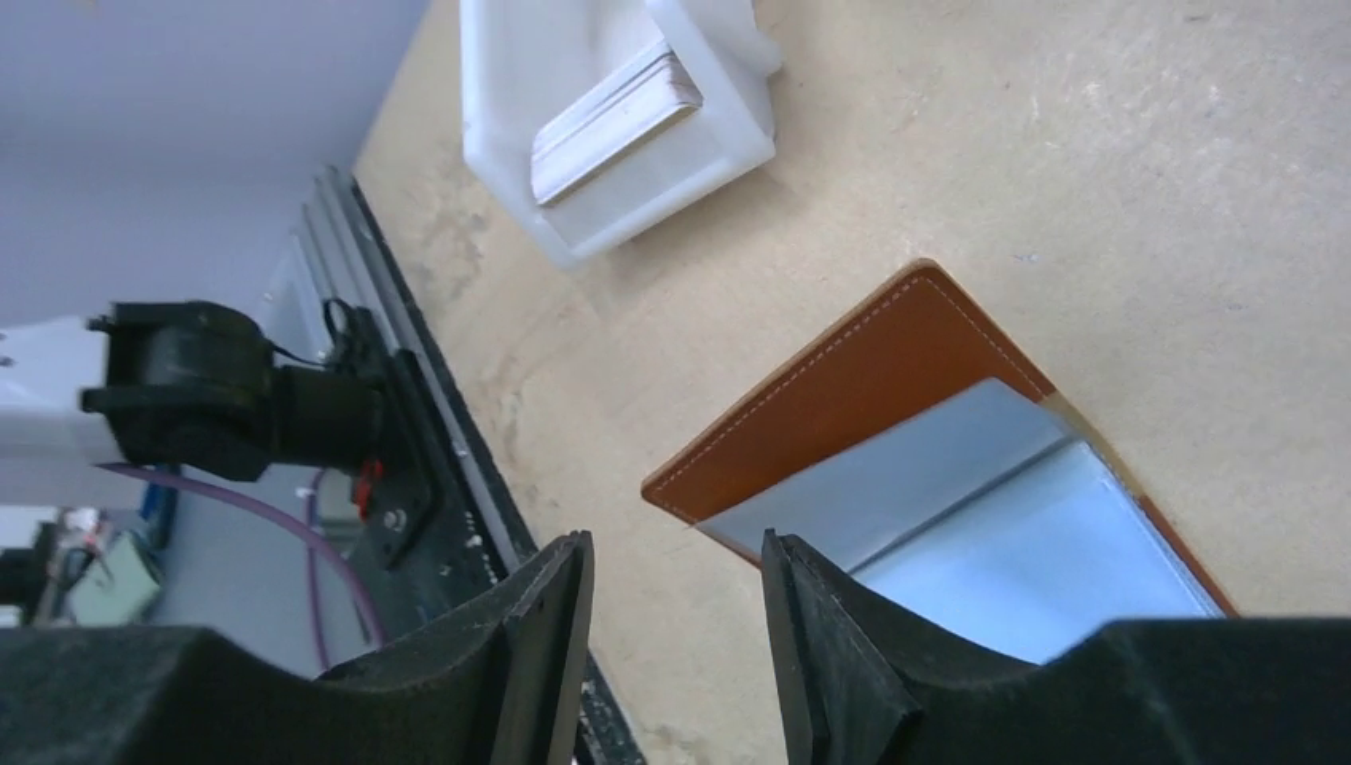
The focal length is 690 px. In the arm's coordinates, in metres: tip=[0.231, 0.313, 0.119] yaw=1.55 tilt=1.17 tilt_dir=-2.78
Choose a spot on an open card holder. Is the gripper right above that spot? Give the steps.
Open card holder: pixel (861, 399)
Spot straight below the gripper: (857, 521)
Gap right in the picture ≈ 0.019 m
Gap up in the picture ≈ 0.030 m
Picture right, in the arm's axes = (cos(yaw), sin(yaw)) = (cos(1.55), sin(1.55)) = (0.021, 1.000)
Picture up, in the arm's axes = (-sin(yaw), cos(yaw)) = (-1.000, 0.021)
Move = gap right × picture right + gap up × picture up = 0.019 × (0.021, 1.000) + 0.030 × (-1.000, 0.021) = (-0.030, 0.020) m
Target = tip + move = (0.231, 0.313) + (-0.030, 0.020) = (0.201, 0.333) m
Length of the move = √((-0.030)² + 0.020²) = 0.036 m
Lined up (within 0.02 m)? 0.036 ≥ 0.02, so no
